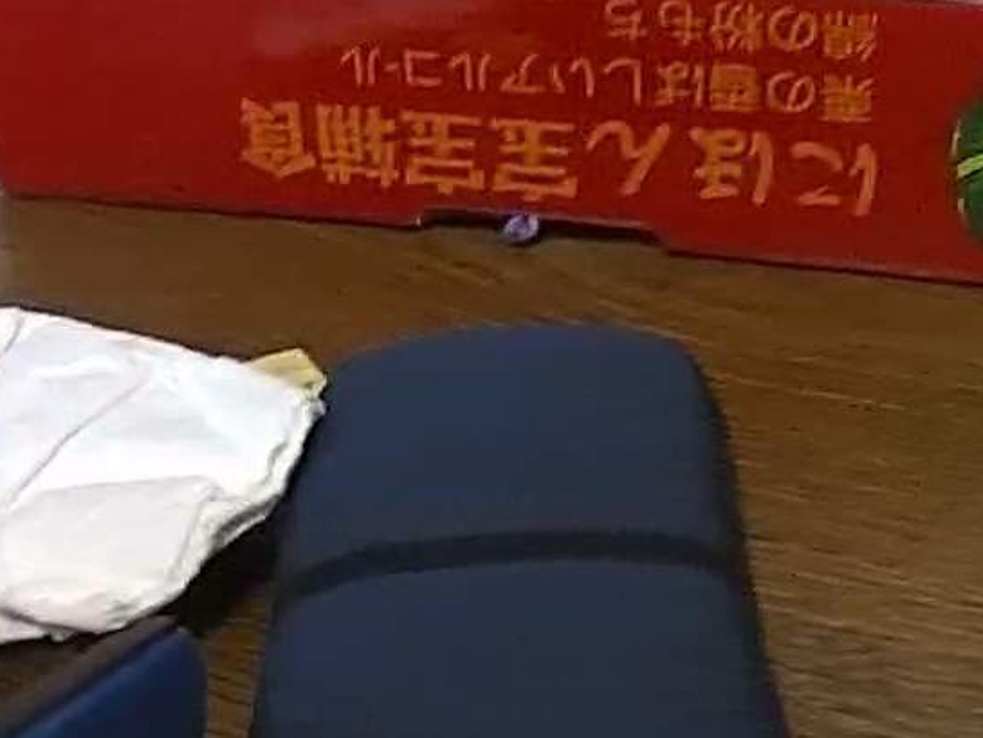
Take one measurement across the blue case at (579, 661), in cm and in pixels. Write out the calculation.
Physical size ≈ 6.8 cm
Endpoints: (258, 671), (767, 656)
Size in the image = √((767 - 258)² + (671 - 656)²) = 509 px
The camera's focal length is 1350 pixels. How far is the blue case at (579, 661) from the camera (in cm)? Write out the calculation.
Depth = focal length · physical size / size in the image = 1350 · 6.8 / 509 = 18.0 cm
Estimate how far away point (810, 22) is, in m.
0.28
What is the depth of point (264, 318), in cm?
29.4
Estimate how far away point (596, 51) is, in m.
0.29
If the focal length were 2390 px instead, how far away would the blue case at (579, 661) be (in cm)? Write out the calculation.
Depth = focal length · physical size / size in the image = 2390 · 6.8 / 509 = 31.9 cm
